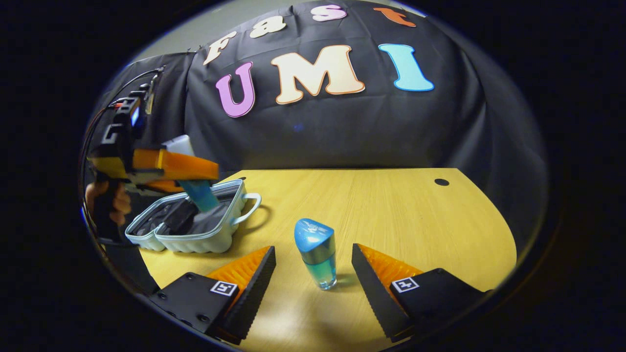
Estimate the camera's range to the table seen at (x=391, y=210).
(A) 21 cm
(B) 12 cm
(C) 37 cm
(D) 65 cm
(C)
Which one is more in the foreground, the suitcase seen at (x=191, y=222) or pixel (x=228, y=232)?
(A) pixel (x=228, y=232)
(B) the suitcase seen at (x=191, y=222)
(A)
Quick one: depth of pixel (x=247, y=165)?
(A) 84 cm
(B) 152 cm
(A)
